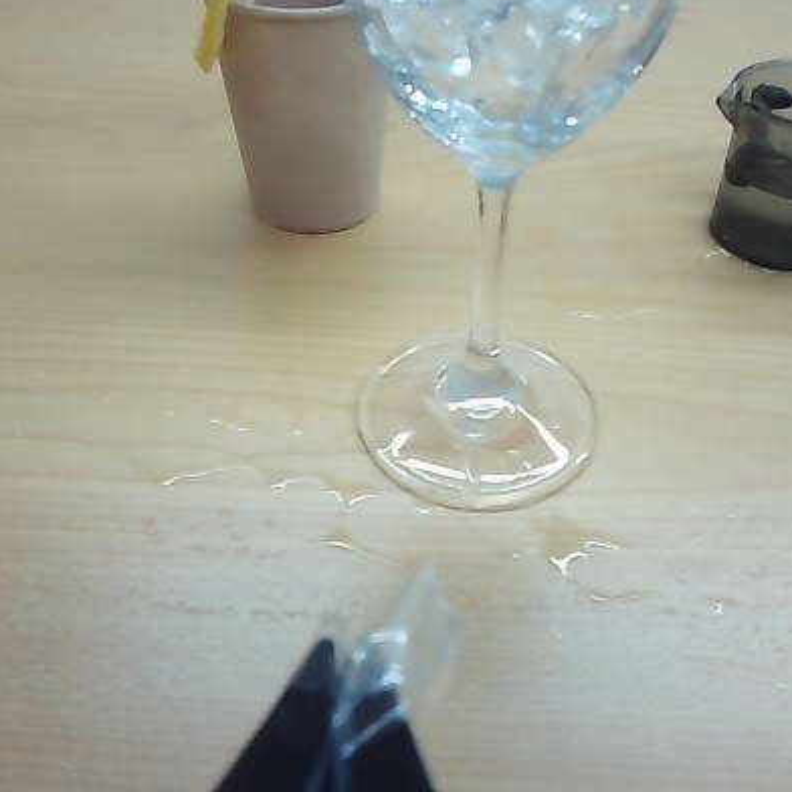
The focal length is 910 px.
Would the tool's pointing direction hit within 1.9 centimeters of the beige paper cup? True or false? False
